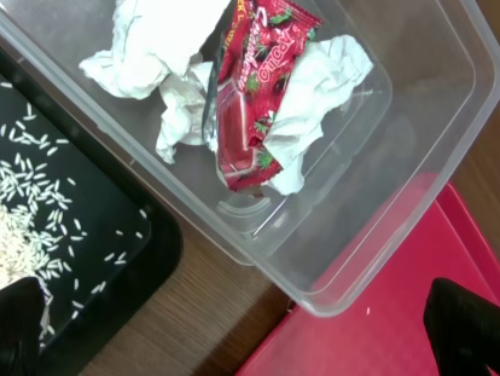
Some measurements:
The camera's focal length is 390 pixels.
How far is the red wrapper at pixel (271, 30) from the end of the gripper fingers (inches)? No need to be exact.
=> 7 in.
